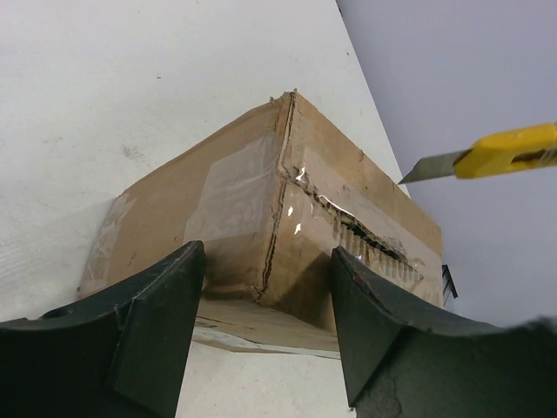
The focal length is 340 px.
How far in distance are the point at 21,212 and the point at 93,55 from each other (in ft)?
0.535

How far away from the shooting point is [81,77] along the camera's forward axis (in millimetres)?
305

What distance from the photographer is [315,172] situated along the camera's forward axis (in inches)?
6.07

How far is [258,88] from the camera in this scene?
0.489m

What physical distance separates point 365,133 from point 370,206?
0.575 metres

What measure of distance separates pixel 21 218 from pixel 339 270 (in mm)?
248

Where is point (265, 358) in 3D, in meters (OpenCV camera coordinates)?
(-0.012, 0.166, 0.390)

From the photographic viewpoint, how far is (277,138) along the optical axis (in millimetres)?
149

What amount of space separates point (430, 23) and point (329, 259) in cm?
78.0

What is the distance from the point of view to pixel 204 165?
19.2cm

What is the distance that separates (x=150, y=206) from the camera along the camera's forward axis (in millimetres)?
226

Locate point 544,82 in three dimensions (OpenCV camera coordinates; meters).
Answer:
(0.513, -0.250, 0.648)

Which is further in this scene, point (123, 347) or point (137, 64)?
point (137, 64)

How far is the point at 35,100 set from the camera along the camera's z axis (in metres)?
0.274

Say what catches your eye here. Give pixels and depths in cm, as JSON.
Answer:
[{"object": "utility knife", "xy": [505, 151], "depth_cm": 12.0}]

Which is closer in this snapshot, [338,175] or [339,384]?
[338,175]

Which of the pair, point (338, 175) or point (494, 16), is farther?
point (494, 16)

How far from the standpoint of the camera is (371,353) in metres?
0.081
